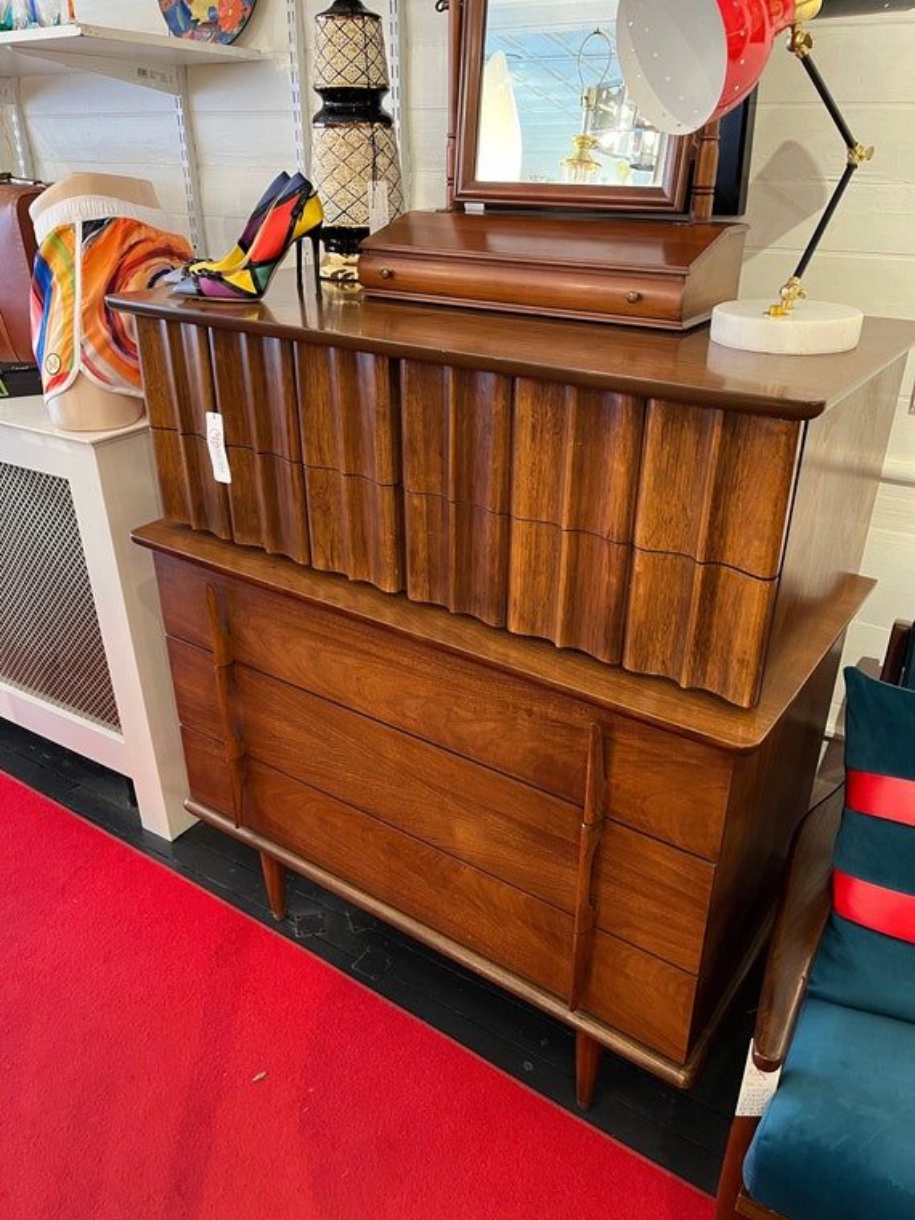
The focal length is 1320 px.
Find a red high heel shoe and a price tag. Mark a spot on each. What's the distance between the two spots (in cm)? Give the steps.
Red high heel shoe: at (265, 249), depth ≈ 169.2 cm
Price tag: at (755, 1087), depth ≈ 142.3 cm
Gap across the image ≈ 113.3 cm
Depth gap = 169.2 − 142.3 = 26.9 cm
Distance = √(gap across the image² + depth gap²) = √(113.3² + 26.9²) = 116.4 cm
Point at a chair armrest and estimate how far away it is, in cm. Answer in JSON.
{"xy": [795, 930], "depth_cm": 156.3}
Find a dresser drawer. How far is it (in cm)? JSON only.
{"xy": [461, 707], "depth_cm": 161.8}
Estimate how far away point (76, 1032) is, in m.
1.923
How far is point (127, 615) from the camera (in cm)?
210.0
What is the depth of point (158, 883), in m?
2.212
